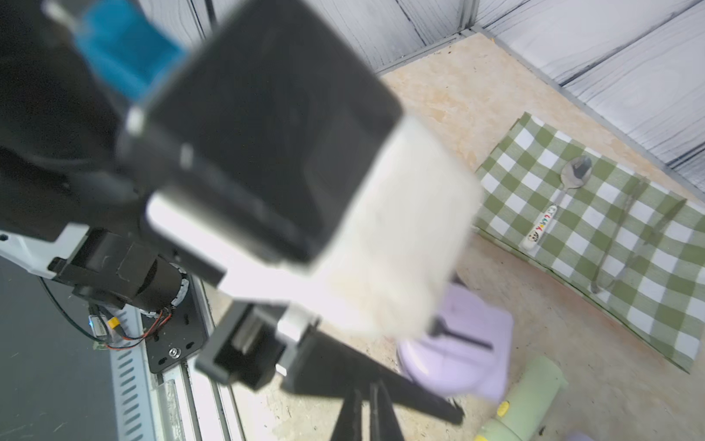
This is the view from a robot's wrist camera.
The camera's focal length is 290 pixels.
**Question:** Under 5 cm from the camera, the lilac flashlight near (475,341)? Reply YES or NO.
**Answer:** NO.

